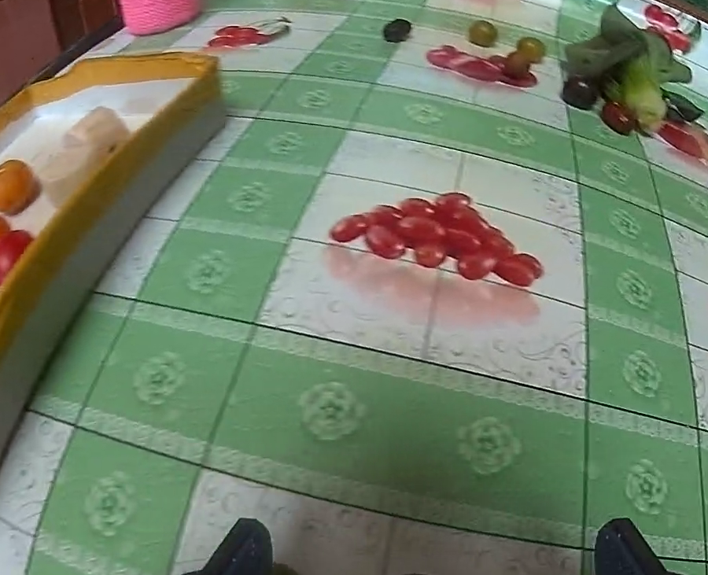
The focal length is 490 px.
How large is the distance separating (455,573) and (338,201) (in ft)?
0.552

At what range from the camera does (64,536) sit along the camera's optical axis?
13.1cm

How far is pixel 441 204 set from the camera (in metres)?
0.231

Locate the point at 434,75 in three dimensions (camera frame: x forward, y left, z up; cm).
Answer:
(32.4, -5.1, 15.5)

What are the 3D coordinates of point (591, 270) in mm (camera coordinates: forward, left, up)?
(212, -111, 12)

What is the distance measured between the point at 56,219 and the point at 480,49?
13.60 inches

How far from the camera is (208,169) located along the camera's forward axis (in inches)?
9.73

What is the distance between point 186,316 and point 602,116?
0.306 metres

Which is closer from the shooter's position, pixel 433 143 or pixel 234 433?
pixel 234 433

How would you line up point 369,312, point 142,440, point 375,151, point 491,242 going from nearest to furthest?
1. point 142,440
2. point 369,312
3. point 491,242
4. point 375,151

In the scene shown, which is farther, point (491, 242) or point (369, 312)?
point (491, 242)

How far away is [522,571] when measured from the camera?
129 millimetres

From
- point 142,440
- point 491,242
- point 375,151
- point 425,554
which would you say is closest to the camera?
point 425,554

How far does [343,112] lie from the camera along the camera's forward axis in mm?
283

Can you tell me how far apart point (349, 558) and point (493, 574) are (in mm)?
47

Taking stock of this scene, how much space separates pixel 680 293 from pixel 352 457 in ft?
0.609

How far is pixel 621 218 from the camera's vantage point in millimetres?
239

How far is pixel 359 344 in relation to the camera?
182 mm

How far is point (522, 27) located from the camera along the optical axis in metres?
0.415

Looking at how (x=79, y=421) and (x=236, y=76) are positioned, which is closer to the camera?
(x=79, y=421)

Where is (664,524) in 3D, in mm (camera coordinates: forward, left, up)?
(136, -115, -84)

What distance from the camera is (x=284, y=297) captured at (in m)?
0.194

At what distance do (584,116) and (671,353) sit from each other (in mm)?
204
